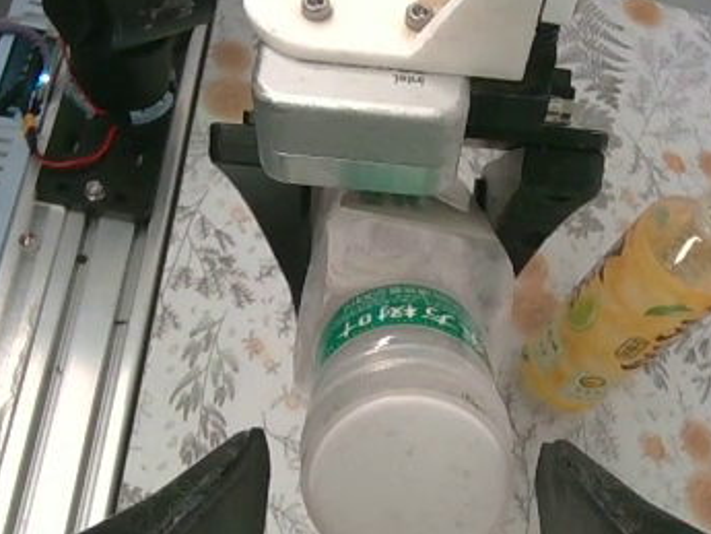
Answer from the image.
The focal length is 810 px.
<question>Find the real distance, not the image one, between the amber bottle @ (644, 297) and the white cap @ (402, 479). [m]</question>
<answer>My estimate is 0.294 m.</answer>
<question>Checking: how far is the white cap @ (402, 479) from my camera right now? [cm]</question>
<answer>Its depth is about 14.2 cm.</answer>
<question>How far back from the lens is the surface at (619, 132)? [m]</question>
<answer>Depth: 0.678 m.</answer>
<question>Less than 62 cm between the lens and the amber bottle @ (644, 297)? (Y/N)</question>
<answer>Y</answer>
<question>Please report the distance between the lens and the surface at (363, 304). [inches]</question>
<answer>The surface at (363, 304) sits about 7.0 in away.</answer>
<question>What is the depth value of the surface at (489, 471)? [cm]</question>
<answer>I'd say 14.1 cm.</answer>
